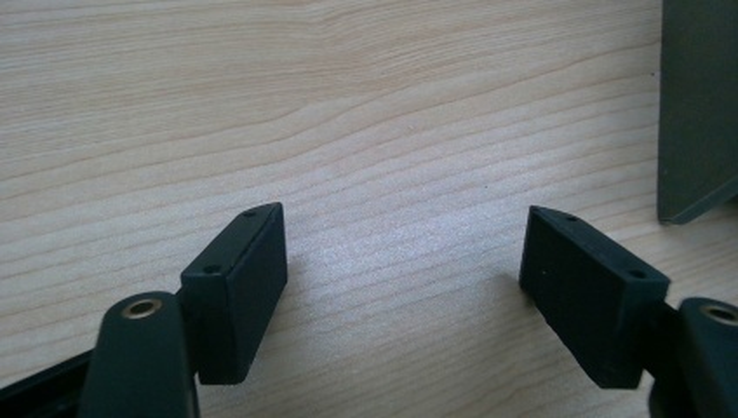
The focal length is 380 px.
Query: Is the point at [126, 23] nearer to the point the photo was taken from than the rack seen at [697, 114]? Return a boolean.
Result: false
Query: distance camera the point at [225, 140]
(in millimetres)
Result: roughly 131 mm
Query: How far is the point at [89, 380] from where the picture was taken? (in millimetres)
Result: roughly 48 mm
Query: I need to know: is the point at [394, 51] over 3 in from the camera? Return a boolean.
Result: true
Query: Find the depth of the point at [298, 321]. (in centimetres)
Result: roughly 10.3 cm
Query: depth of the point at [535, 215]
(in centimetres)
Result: roughly 8.8 cm
